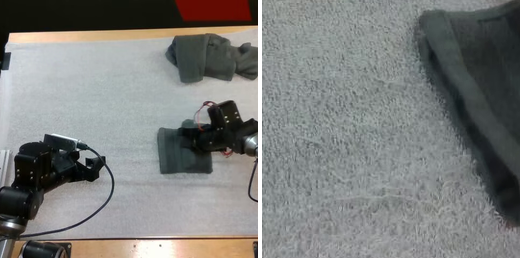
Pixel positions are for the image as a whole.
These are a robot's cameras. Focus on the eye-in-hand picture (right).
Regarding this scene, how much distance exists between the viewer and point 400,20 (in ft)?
1.077

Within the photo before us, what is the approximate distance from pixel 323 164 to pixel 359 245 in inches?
1.63

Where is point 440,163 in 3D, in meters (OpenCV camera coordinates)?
(0.025, 0.018, 0.303)

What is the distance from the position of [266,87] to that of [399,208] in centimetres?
8.7

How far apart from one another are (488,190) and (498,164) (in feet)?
0.049

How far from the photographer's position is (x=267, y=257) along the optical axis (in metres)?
0.248

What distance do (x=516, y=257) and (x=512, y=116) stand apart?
78mm

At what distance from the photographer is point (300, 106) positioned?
0.931 ft

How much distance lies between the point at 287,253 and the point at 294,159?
4.5 centimetres

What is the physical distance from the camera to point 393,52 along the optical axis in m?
0.318

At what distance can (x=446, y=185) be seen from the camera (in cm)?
29.9

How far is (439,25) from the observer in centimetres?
33.7

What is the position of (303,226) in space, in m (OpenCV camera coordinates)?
(-0.039, 0.044, 0.260)

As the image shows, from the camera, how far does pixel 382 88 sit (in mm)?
307

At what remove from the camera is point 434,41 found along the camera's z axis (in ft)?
1.086

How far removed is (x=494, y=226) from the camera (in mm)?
300

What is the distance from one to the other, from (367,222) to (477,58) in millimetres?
121

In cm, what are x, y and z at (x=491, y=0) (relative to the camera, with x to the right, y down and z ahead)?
(6.0, -7.7, 36.1)
